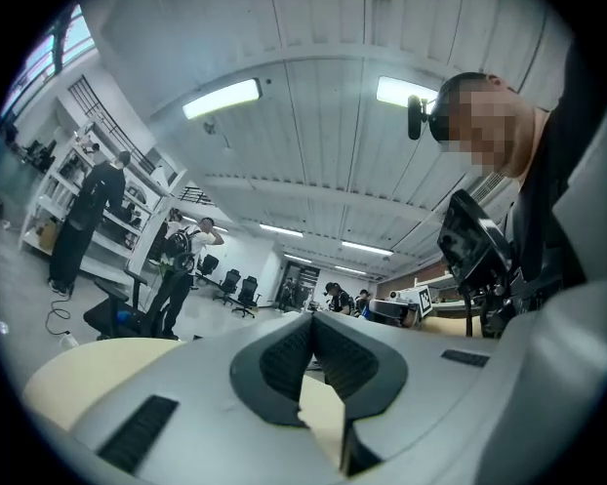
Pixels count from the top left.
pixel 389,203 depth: 2.1 m
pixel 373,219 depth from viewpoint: 2.8 m
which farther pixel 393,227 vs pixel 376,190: pixel 393,227
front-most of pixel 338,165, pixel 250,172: pixel 338,165
